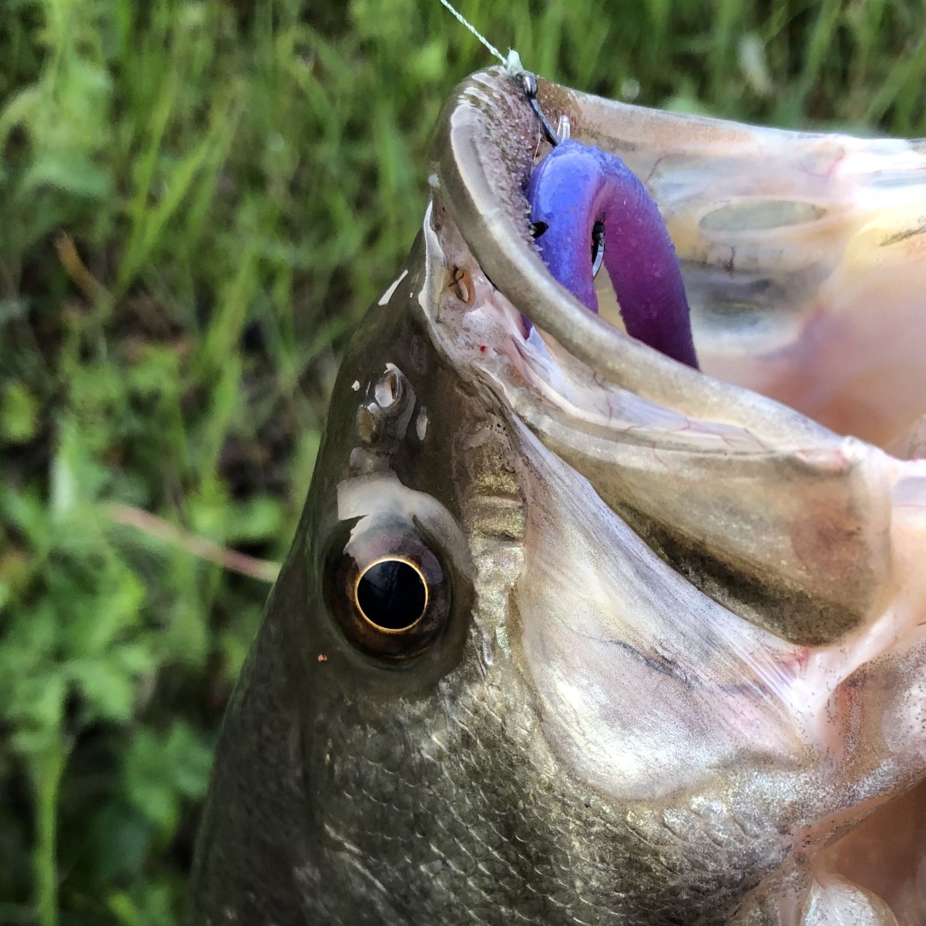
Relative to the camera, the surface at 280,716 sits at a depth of 19.0 centimeters.
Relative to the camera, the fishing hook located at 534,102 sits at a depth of 17.3 centimeters.
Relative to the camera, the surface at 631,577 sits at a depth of 16.2 centimeters.
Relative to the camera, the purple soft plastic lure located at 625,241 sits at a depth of 17.8 centimeters.
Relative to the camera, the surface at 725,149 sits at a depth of 18.4 centimeters.
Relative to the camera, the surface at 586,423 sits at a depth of 15.4 centimeters.
